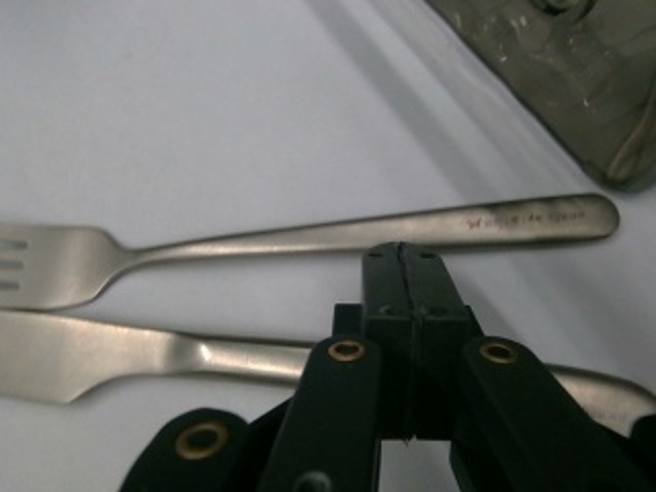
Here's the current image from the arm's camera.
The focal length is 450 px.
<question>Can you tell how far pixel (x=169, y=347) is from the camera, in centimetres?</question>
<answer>11 centimetres.</answer>
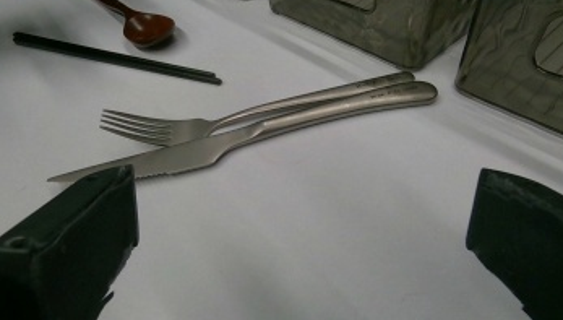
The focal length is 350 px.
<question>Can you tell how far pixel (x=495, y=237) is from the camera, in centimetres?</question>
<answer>8 centimetres.</answer>
